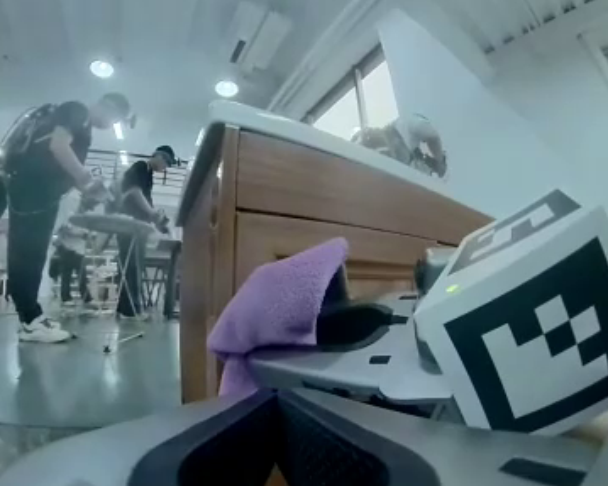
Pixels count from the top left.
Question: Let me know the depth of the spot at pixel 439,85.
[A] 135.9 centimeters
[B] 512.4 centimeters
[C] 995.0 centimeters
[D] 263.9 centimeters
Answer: [D]

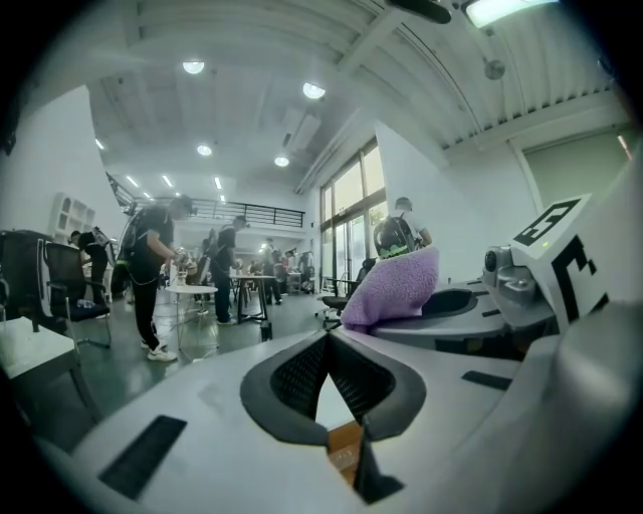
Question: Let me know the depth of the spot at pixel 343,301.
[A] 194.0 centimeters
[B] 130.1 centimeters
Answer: [A]

